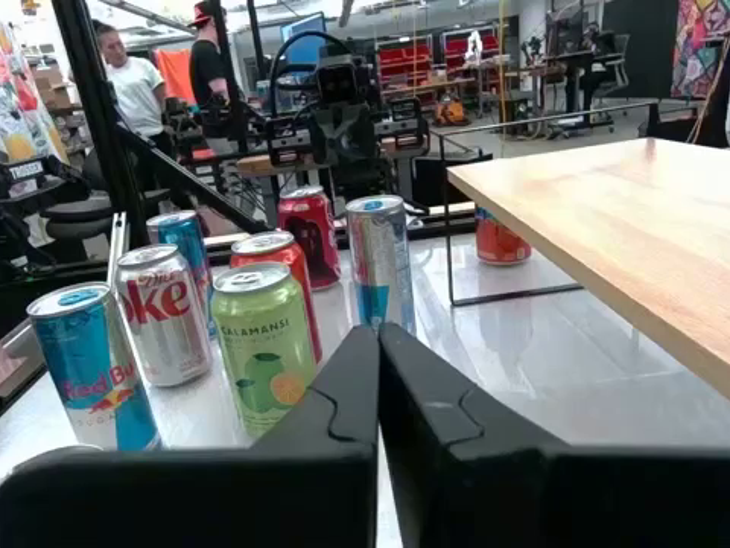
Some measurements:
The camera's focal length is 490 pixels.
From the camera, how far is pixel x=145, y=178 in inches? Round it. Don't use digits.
Twenty-nine inches

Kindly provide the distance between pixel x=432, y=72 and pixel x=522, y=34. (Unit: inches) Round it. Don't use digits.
Thirty-two inches

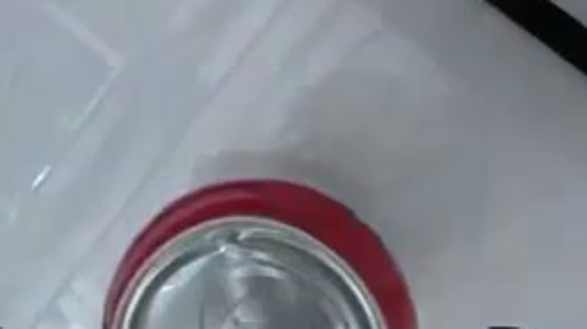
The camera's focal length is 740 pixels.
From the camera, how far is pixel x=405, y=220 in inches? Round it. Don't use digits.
Ten inches

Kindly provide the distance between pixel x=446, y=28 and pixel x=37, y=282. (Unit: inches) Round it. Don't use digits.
Six inches

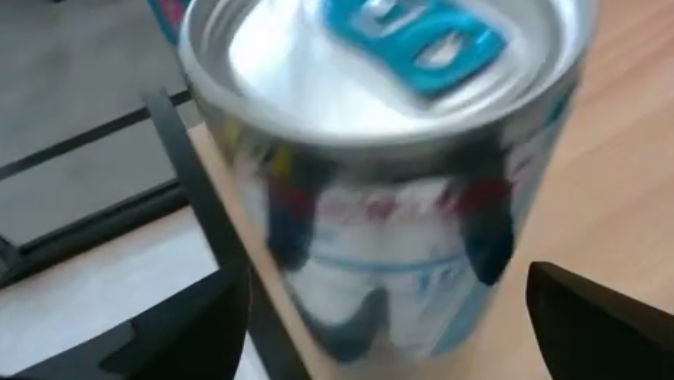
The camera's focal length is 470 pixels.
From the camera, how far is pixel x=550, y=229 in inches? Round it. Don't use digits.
Seven inches

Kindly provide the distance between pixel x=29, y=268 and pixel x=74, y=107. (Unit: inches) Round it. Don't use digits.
Sixty-four inches

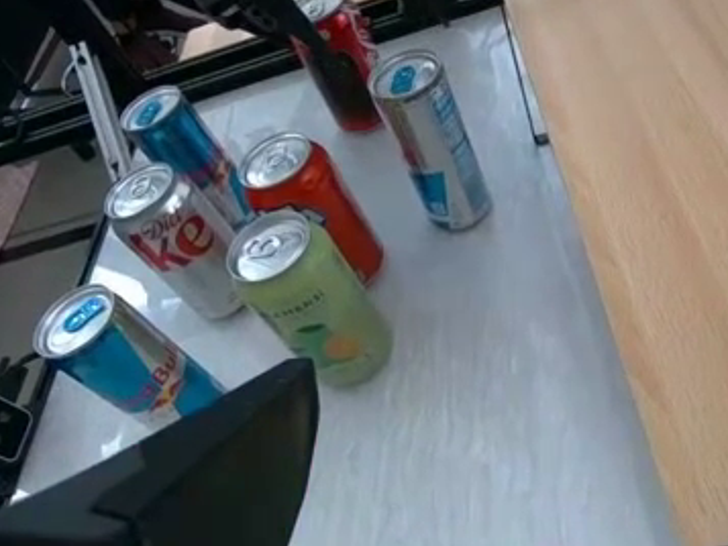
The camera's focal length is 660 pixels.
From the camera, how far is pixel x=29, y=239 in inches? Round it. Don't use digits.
One hundred two inches

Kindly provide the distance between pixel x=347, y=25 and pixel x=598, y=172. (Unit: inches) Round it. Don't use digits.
Thirteen inches

